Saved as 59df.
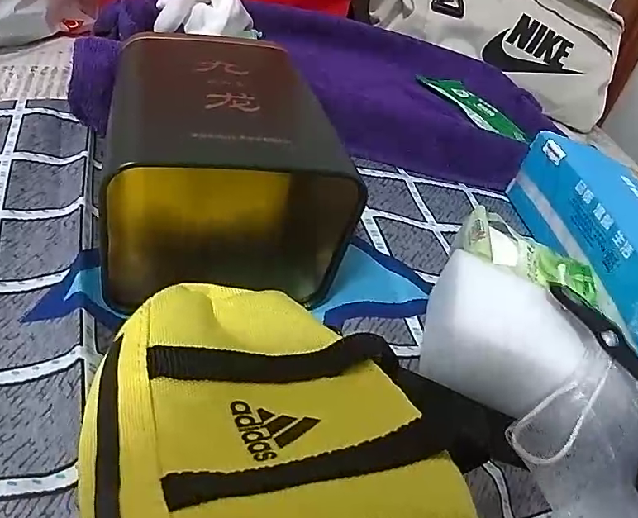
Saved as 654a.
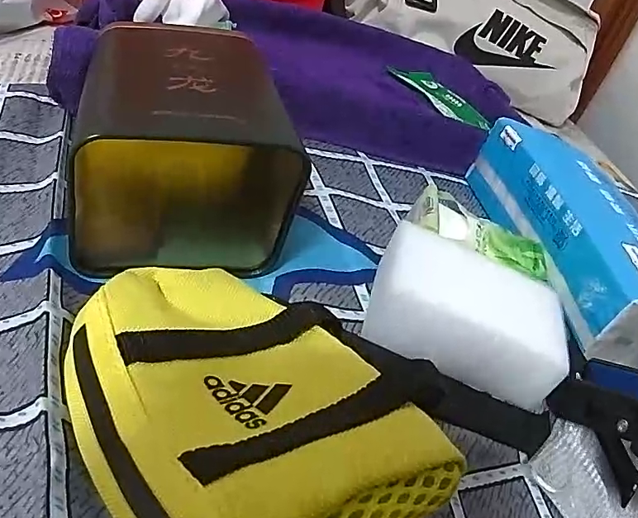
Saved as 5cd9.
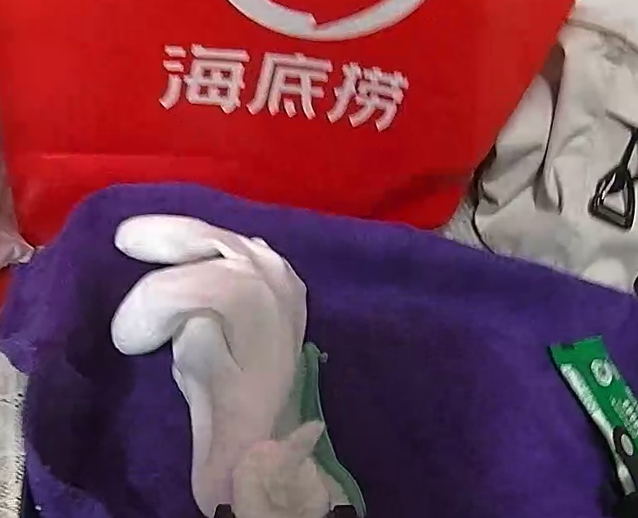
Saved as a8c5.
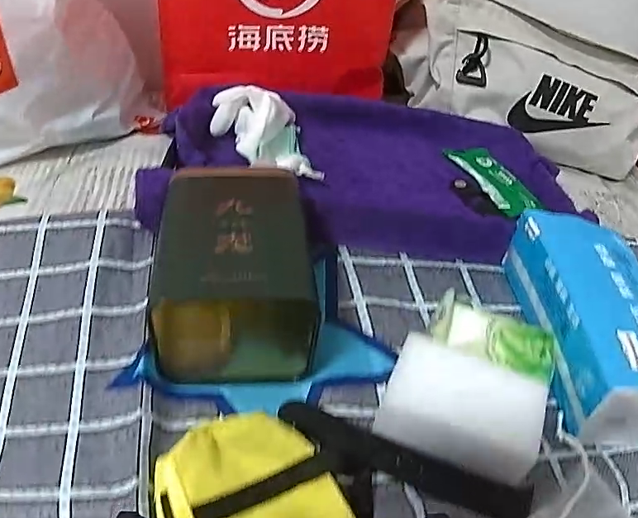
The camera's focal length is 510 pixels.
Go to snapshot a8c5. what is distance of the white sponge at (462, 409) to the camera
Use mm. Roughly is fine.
It's 223 mm away.
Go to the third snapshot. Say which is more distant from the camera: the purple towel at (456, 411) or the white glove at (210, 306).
The purple towel is the more distant one.
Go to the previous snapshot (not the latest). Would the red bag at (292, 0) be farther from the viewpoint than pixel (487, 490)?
nope
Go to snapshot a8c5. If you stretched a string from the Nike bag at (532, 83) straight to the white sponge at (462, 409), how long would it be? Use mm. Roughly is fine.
About 426 mm, straight-line.
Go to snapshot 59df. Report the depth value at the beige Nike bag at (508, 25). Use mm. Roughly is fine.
463 mm or so.
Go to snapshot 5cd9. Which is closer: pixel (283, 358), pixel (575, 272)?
Pixel (283, 358) is closest.
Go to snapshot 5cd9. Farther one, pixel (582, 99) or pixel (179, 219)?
Probably pixel (582, 99).
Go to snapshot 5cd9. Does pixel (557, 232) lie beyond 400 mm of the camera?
nope
